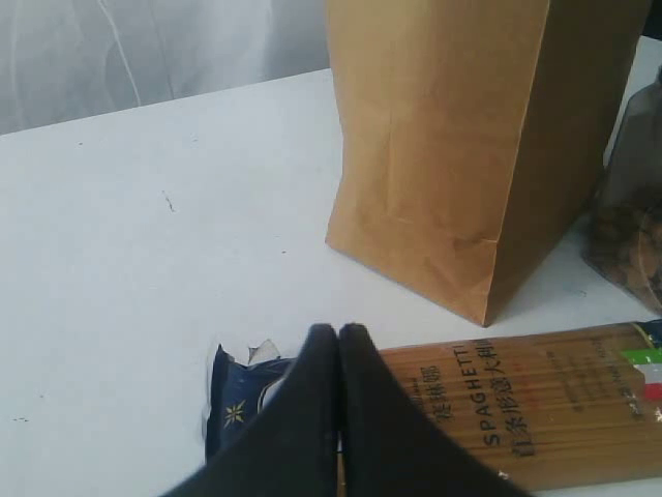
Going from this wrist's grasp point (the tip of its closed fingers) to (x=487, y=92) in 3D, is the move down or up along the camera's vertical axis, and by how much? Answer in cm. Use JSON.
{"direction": "up", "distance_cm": 9.7}

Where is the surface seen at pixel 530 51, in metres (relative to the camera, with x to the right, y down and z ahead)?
(0.091, -0.079, 0.234)

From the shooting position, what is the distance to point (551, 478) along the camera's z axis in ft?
0.773

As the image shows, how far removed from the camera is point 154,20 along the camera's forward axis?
0.711 metres

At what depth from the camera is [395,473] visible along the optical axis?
0.063 meters

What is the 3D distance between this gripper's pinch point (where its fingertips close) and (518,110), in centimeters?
18.3

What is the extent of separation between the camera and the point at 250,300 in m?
0.368

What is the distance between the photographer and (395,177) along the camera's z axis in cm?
31.6

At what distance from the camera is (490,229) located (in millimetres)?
298

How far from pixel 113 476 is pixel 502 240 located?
0.248 m

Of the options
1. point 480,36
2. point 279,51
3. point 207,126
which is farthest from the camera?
point 279,51

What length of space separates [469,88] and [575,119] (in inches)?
3.72

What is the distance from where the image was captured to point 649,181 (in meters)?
0.331

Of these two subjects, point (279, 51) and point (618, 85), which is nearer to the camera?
point (618, 85)

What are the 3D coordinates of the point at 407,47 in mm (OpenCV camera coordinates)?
(40, -92, 264)

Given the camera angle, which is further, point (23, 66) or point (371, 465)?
point (23, 66)

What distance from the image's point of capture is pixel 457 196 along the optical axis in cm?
29.6

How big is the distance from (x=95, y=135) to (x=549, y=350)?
1.827ft

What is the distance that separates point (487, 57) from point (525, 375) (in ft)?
0.545

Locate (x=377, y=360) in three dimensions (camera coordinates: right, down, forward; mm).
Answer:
(9, 26, 97)

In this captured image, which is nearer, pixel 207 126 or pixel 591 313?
pixel 591 313

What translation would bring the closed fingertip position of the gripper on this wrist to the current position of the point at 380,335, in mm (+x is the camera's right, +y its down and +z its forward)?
(32, 41, 214)

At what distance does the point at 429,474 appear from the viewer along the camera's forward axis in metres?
0.063

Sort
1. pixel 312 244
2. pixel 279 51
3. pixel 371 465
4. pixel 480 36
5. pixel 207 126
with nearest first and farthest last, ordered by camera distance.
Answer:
pixel 371 465 → pixel 480 36 → pixel 312 244 → pixel 207 126 → pixel 279 51

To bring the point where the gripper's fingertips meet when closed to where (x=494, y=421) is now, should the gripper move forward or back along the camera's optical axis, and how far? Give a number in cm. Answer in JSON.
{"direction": "forward", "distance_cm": 13.5}

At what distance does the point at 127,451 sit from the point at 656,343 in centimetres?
29.7

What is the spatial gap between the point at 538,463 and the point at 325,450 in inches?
8.36
